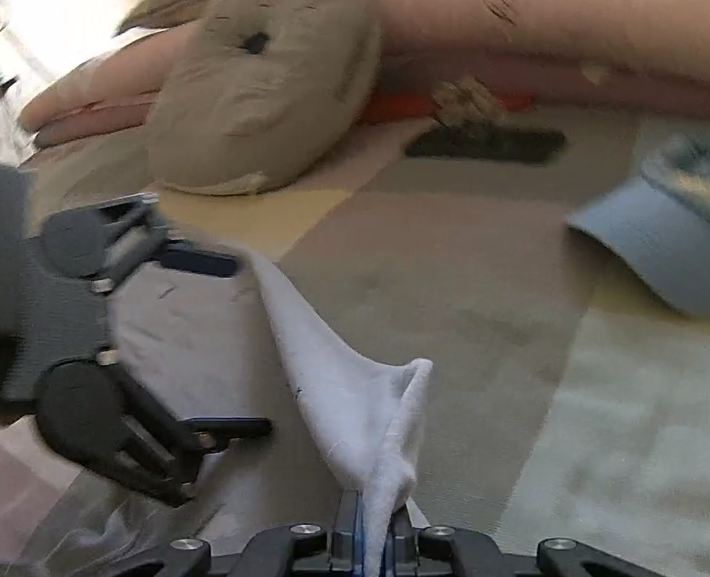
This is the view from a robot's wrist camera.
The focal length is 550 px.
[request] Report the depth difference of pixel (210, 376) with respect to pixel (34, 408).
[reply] 0.141 m
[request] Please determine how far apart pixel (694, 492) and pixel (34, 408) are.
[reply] 0.295 m
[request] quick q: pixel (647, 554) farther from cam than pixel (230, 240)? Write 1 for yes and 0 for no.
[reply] 0
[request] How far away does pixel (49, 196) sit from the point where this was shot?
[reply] 0.844 m
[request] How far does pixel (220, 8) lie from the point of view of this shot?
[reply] 0.677 m
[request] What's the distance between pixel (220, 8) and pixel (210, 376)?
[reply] 0.569 m
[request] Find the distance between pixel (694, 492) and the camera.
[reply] 0.200 m
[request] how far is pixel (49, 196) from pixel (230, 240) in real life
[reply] 0.555 m
